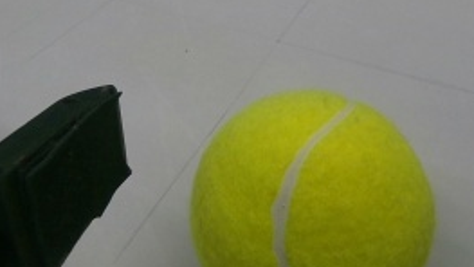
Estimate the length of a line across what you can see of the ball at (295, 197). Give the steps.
True size: about 5.9 cm
Opposite edges: (191, 197), (431, 197)
Size in pixels = 431 - 191 = 240 px
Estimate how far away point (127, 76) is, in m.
0.20
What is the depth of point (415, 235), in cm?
8.8
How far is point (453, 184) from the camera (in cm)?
15.3
